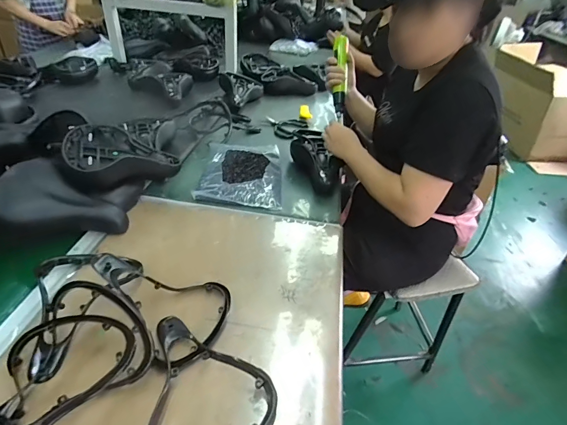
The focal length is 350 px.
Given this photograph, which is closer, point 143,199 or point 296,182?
point 143,199

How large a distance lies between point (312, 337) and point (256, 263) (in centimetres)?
19.1

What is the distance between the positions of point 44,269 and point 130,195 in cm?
25.6

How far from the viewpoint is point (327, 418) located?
487 mm

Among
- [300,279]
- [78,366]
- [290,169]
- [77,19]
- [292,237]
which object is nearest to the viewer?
[78,366]

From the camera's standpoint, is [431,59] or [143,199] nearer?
[431,59]

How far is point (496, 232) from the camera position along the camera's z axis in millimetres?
2097

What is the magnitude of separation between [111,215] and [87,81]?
0.964 metres

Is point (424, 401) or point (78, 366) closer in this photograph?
point (78, 366)

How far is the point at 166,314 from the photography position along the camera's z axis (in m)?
0.615

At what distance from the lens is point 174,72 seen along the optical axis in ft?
4.597

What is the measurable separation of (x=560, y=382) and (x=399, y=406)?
0.688 m

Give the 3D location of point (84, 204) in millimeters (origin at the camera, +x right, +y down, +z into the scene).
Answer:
(-406, -17, 715)

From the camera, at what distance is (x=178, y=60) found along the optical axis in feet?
5.069

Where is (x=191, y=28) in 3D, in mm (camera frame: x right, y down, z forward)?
(-449, -895, 1707)

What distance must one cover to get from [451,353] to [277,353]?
1.106m

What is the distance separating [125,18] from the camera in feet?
6.278

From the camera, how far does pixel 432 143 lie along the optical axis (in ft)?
2.459

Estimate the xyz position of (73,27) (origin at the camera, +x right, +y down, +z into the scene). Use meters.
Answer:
(-1.094, -0.963, 1.823)

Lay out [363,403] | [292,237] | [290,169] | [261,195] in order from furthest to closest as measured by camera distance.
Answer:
[363,403] > [290,169] > [261,195] > [292,237]

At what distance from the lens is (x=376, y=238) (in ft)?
2.893

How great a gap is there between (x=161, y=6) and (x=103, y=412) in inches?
62.45

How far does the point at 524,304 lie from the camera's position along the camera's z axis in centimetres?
168.8
